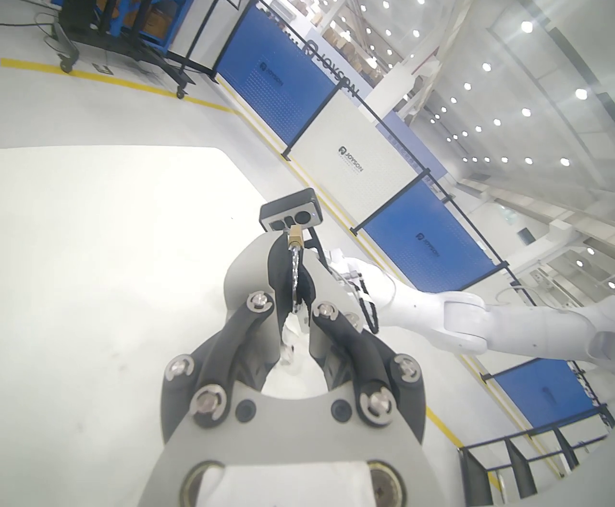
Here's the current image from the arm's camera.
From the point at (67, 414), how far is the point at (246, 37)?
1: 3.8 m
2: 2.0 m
1: 3.8 m
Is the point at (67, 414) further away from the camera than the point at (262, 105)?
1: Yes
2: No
2: No
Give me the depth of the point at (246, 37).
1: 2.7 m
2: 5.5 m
1: 2.7 m
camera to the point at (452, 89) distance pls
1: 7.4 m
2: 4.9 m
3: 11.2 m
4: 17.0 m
2: 4.9 m
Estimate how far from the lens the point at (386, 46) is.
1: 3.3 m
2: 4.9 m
2: 4.9 m
